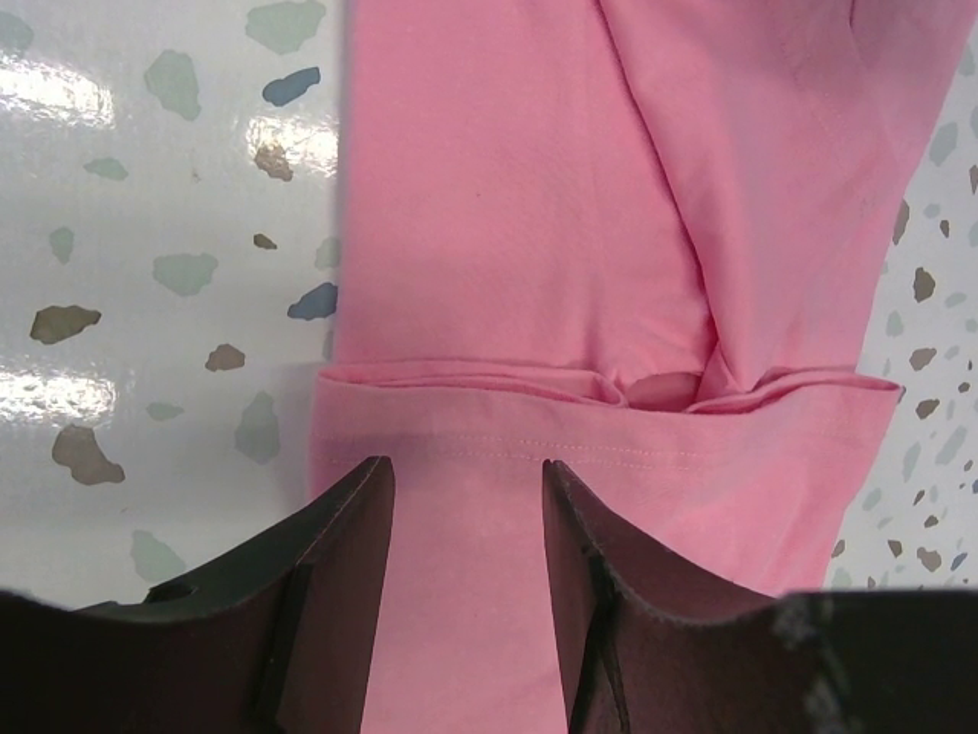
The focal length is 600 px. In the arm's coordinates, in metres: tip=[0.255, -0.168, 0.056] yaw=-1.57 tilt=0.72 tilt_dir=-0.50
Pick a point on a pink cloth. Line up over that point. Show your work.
Pink cloth: pixel (622, 205)
Spot straight below the gripper: (424, 428)
Offset right in the picture ≈ 0.075 m
Offset up in the picture ≈ 0.068 m
Picture right, in the arm's axes = (cos(yaw), sin(yaw)) = (cos(-1.57), sin(-1.57)) = (0.001, -1.000)
Picture up, in the arm's axes = (-sin(yaw), cos(yaw)) = (1.000, 0.001)
Move = offset right × picture right + offset up × picture up = 0.075 × (0.001, -1.000) + 0.068 × (1.000, 0.001) = (0.068, -0.075) m
Goal = tip + move = (0.255, -0.168) + (0.068, -0.075) = (0.323, -0.243) m
Distance to move = √(0.068² + (-0.075)²) = 0.101 m
Lined up to begin with (within 0.02 m)? 0.101 ≥ 0.02, so no
